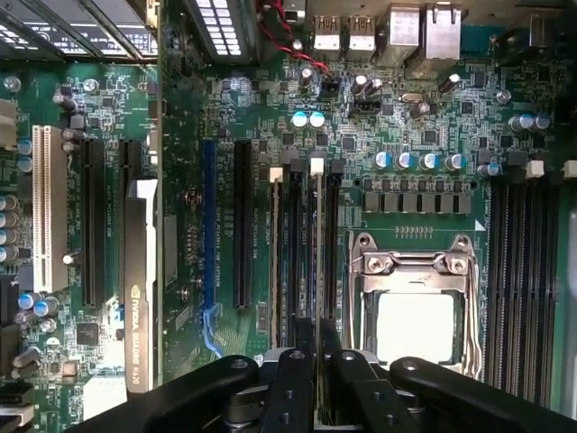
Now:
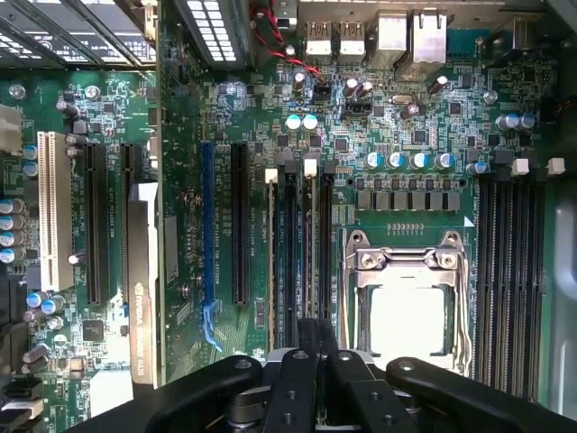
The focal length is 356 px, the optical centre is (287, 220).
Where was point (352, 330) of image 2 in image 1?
[358, 337]
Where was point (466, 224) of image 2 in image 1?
[477, 228]
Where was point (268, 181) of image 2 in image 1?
[273, 180]
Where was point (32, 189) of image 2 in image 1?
[26, 186]
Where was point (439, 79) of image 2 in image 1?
[451, 77]
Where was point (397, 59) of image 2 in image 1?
[408, 55]
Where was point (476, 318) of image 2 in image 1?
[486, 326]
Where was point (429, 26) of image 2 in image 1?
[443, 21]
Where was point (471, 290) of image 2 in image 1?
[482, 296]
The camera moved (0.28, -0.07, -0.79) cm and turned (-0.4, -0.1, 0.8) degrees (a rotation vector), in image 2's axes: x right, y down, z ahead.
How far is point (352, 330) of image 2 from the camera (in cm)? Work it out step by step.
Same point in image 1: (358, 337)
Lens distortion: small
Without the rotation = (358, 337) rotated by (0.4, 0.1, -0.8) degrees = (360, 333)
Parallax in x = 360 - 352 = 8 px, too small to triangulate
Depth by eye ~ 20.6 cm
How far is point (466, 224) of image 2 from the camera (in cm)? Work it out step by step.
Same point in image 1: (477, 228)
Lens distortion: small
Without the rotation = (477, 228) rotated by (0.4, 0.1, -0.8) degrees = (478, 223)
Parallax in x = 478 - 466 = 12 px
Pixels from centre = 478 - 287 = 191 px
Depth = (focal length * move right - pixels from centre * move ahead) / parallax = (356 * 0.28 - 191 * (-0.79)) / 12 = (99.68 - (-150.89)) / 12 = 250.57 / 12 = 20.9 cm
